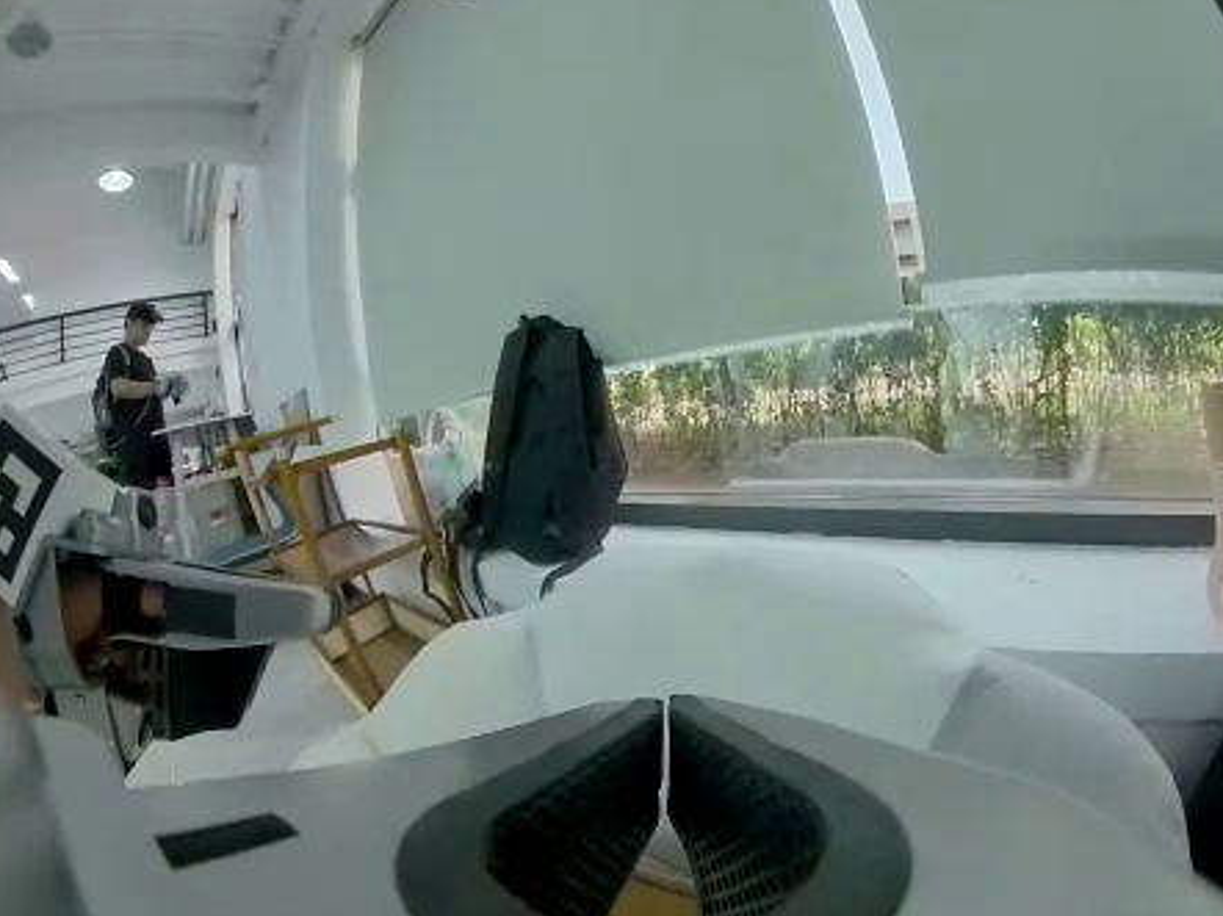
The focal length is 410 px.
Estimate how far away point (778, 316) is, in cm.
63.4
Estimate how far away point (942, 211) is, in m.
0.440
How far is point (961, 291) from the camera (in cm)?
47.7
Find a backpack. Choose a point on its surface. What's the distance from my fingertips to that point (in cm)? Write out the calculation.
Where the fingertips would meet: pixel (644, 679), depth ≈ 10.7 cm
Backpack: pixel (546, 455), depth ≈ 78.1 cm
Forward = object depth − fingertip depth = 78.1 − 10.7 = 67.4 cm
Right of the fingertips ≈ -23.1 cm
Down from the fingertips ≈ -10.9 cm
Straight-line distance = √(forward² + right² + down²) = √(67.4² + (-23.1)² + (-10.9)²) = 72.1 cm
